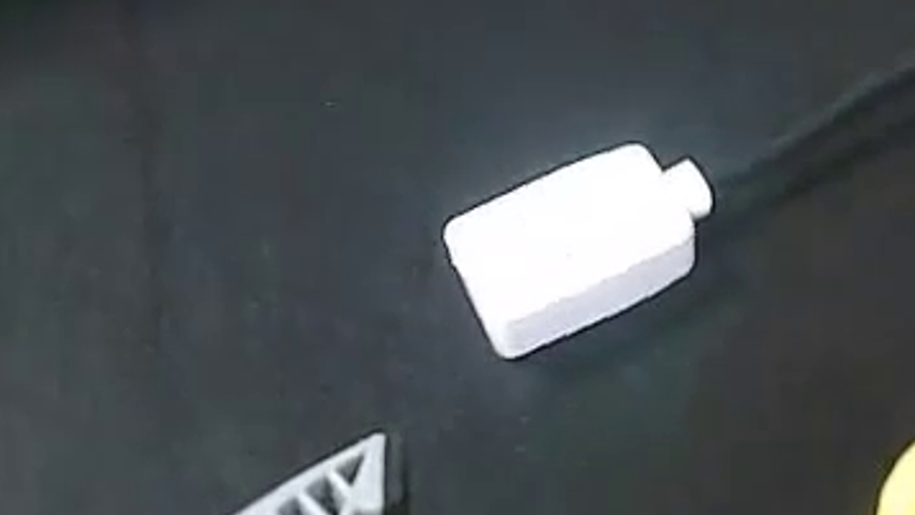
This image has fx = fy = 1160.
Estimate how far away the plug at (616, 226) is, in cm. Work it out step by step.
Real size ≈ 5.6 cm
Opposite edges: (470, 296), (707, 184)
Apparent size = √((707 - 470)² + (296 - 184)²) = 262 px
Distance from the camera = focal length · real size / apparent size = 1160 · 5.6 / 262 = 24.8 cm
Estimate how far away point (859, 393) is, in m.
0.236
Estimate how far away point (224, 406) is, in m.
0.268
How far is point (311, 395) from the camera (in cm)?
26.4
